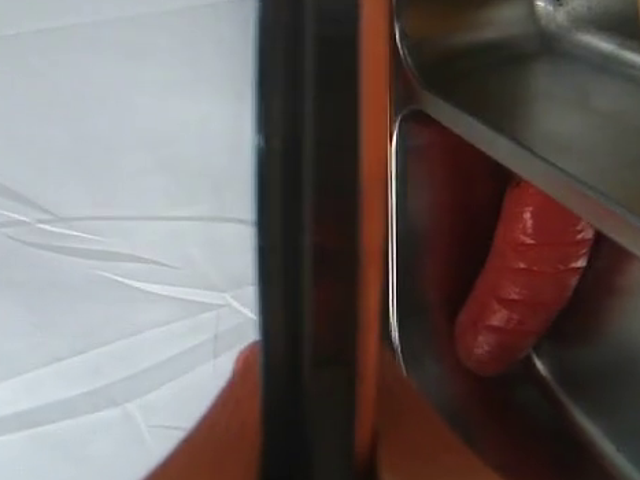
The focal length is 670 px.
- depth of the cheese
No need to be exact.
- I can't tell, because I don't see any cheese.
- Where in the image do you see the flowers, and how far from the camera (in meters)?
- I can't spot any flowers.
- Where in the image can you see the sausage?
- (520, 281)
